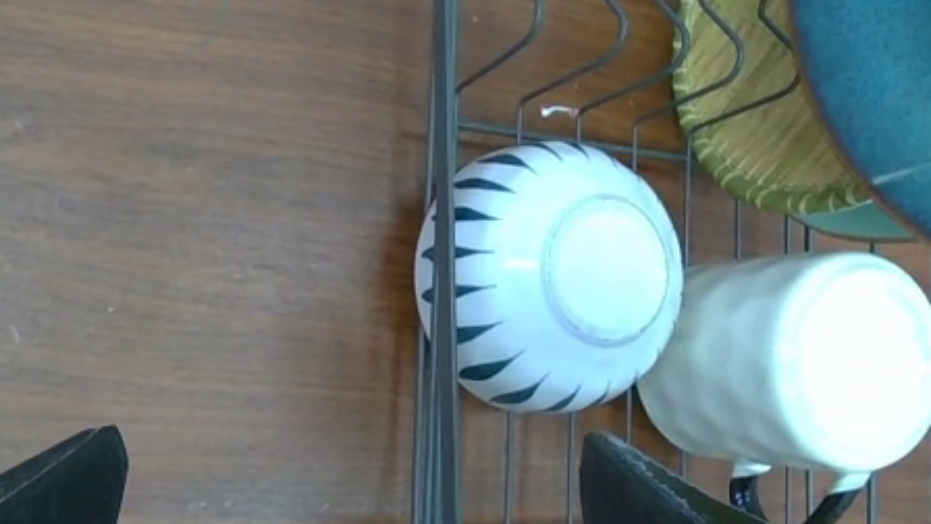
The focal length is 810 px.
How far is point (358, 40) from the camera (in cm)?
35.0
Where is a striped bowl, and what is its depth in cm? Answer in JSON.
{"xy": [568, 250], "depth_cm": 29.2}
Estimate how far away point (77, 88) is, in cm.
31.3
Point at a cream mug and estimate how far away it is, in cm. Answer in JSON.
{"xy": [803, 360], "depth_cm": 28.7}
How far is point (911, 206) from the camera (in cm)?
25.7
